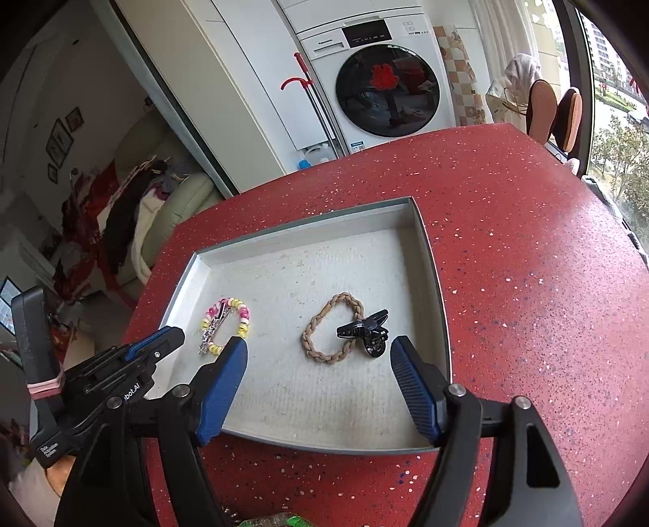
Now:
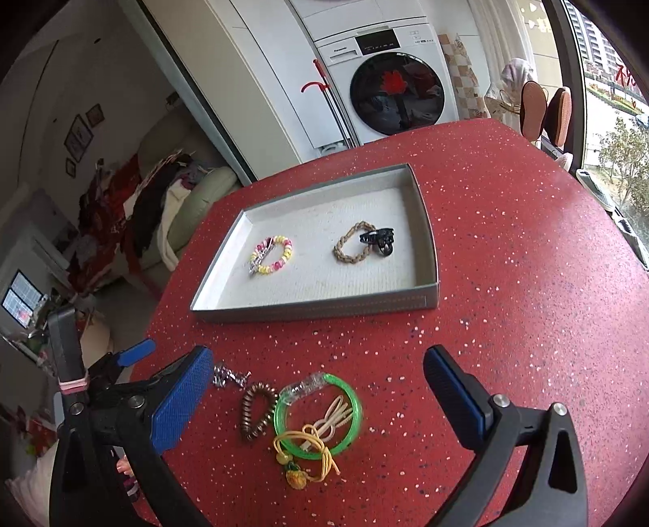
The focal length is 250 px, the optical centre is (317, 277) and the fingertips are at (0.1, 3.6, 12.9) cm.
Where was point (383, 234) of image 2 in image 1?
[372, 327]
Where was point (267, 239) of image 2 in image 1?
[221, 301]
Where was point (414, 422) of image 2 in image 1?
out of view
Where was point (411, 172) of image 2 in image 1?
[416, 210]
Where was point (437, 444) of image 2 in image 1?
out of view
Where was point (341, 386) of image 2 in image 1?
out of view
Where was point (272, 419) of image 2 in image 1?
out of view
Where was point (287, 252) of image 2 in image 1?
[242, 329]
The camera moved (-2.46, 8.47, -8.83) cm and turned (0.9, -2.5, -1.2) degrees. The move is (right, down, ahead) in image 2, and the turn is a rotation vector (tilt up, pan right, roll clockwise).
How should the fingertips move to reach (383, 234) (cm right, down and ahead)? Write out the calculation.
Same point in image 1: (372, 327)
Lens distortion: small
Corrected for the turn = (372, 327) rotated by (-0.9, 2.5, 1.2) degrees = (383, 333)
Shift in y = 333 − 234 = 99 px
Pixels from centre = 333 − 277 = 56 px
Depth = (focal length × move down − pixels from centre × move ahead) ÷ shift = (250 × 8.47 − 56 × (-8.83)) ÷ 99 = (2117.5 − (-494.48)) ÷ 99 = 2611.98 ÷ 99 = 26.4 cm
Right of the camera ≈ 7.2 cm
Down from the camera ≈ -4.7 cm
Offset = (right, down, depth) − fingertips = (7.2, -4.7, 26.4) − (0.1, 3.6, 12.9) = (7.1, -8.3, 13.5) cm
Would the fingertips close on that exact spot? no
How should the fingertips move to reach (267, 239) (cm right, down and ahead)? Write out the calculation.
Same point in image 1: (221, 301)
Lens distortion: small
Corrected for the turn = (221, 301) rotated by (-0.9, 2.5, 1.2) degrees = (233, 303)
Shift in y = 303 − 239 = 64 px
Pixels from centre = 303 − 277 = 26 px
Depth = (focal length × move down − pixels from centre × move ahead) ÷ shift = (250 × 8.47 − 26 × (-8.83)) ÷ 64 = (2117.5 − (-229.58)) ÷ 64 = 2347.08 ÷ 64 = 36.7 cm
Right of the camera ≈ -7.5 cm
Down from the camera ≈ -5.7 cm
Offset = (right, down, depth) − fingertips = (-7.5, -5.7, 36.7) − (0.1, 3.6, 12.9) = (-7.6, -9.3, 23.8) cm
Would the fingertips close on that exact spot? no
